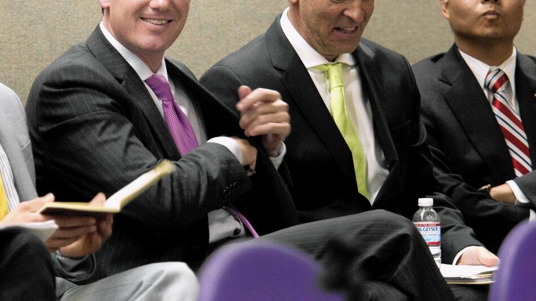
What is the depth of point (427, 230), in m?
6.168
